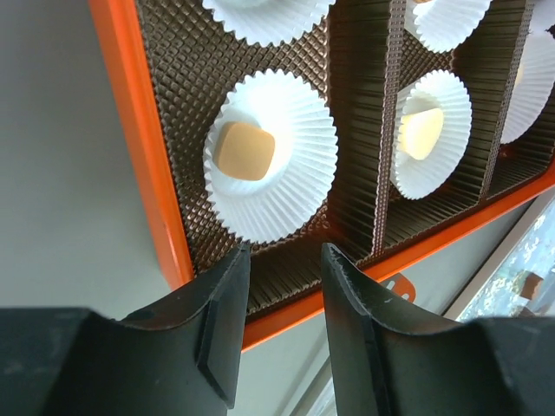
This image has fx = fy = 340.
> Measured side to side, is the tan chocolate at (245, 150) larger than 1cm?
yep
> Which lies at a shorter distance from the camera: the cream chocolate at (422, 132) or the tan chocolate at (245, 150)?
The tan chocolate.
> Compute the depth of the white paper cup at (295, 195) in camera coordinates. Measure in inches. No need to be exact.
That's 7in.
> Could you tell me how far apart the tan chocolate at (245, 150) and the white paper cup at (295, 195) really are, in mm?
Close to 38mm.
